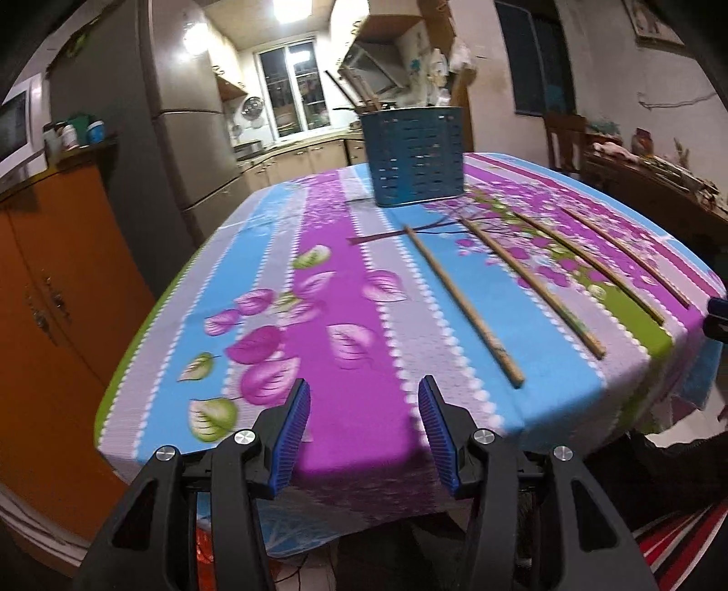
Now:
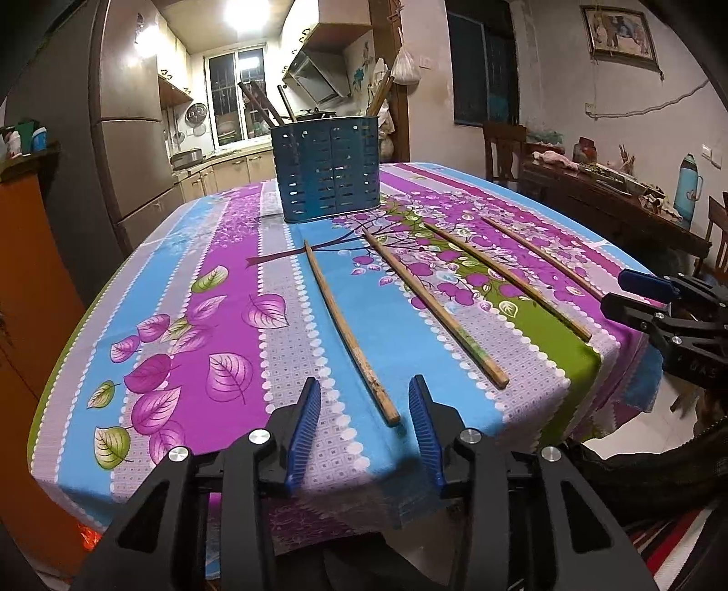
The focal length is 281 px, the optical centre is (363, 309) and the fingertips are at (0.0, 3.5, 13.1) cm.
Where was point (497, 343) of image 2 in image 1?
[592, 321]
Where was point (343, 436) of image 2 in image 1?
[477, 397]
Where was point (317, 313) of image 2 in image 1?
[434, 289]
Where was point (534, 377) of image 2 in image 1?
[624, 351]
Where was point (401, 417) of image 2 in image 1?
[525, 380]
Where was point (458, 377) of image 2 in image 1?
[564, 348]
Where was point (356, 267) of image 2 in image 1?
[460, 249]
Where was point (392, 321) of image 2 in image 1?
[503, 298]
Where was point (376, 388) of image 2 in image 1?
[502, 354]
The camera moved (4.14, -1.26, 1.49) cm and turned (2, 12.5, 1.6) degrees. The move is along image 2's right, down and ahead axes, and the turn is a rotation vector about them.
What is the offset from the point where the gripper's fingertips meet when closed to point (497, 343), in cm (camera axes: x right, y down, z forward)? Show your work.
In image 1: (592, 321)
Lens distortion: too large to triangulate
Depth ≈ 17.2 cm
Right of the camera ≈ 9.0 cm
Down from the camera ≈ 2.3 cm
Offset = (right, down, depth) − fingertips = (9.0, 2.3, 17.2) − (0.0, 3.5, 13.1) = (9.0, -1.2, 4.1) cm
If I closed now, would that point be between the fingertips? no
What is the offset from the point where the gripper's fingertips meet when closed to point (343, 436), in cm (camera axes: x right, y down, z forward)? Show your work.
In image 1: (477, 397)
Lens distortion: too large to triangulate
Depth ≈ 13.0 cm
Right of the camera ≈ -1.0 cm
Down from the camera ≈ 6.4 cm
Offset = (right, down, depth) − fingertips = (-1.0, 6.4, 13.0) − (0.0, 3.5, 13.1) = (-1.0, 2.9, -0.1) cm
If I closed now, would that point be between the fingertips? no
